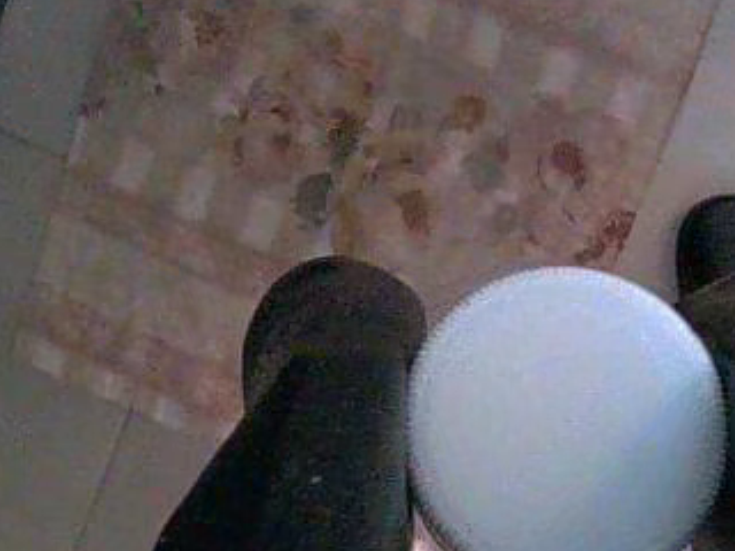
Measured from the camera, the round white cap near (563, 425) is 8 cm away.
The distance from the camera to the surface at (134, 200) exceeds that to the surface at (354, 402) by 63 cm.
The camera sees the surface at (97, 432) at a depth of 74 cm.
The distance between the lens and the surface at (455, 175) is 65 cm.
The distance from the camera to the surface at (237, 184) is 68 cm.
